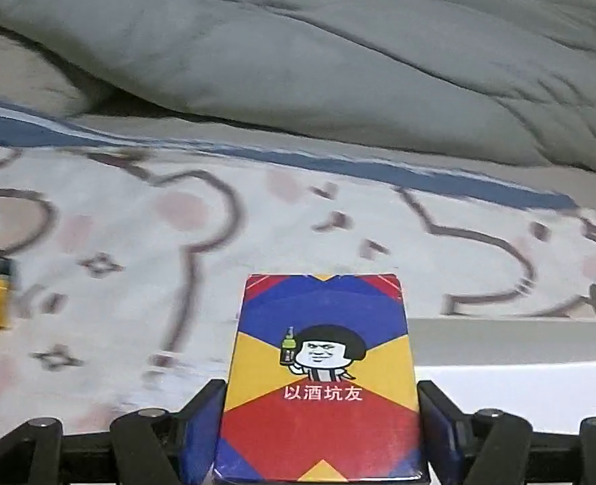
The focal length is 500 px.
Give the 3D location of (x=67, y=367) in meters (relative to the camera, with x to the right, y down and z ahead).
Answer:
(-0.163, 0.086, 0.319)

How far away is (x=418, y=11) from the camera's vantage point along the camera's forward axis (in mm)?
768

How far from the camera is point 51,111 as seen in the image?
1.928 feet

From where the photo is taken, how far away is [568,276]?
0.494 m

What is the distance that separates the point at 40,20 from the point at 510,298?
25.54 inches

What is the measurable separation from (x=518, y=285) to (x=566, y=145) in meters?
0.392

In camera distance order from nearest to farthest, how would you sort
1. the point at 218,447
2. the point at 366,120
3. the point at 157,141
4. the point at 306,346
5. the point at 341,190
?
the point at 218,447, the point at 306,346, the point at 341,190, the point at 157,141, the point at 366,120

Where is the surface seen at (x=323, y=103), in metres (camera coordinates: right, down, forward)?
(0.033, -0.187, 0.659)

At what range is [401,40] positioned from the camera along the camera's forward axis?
2.291 feet

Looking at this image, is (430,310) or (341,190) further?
(341,190)

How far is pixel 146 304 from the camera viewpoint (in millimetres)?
377

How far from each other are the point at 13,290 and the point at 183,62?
0.392 m

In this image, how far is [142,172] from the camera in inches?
19.17

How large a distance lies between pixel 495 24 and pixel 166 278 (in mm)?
749

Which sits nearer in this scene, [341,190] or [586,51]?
[341,190]

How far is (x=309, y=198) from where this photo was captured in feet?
1.614

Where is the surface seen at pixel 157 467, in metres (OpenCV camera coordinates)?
(-0.025, 0.038, 0.078)

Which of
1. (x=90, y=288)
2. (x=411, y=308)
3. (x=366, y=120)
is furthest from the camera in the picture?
(x=366, y=120)

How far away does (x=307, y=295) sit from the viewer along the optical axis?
6.51 inches

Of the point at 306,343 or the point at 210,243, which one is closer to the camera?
the point at 306,343

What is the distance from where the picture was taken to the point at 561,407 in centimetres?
34.2

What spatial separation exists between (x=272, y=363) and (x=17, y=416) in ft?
0.764

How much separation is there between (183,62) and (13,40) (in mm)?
241
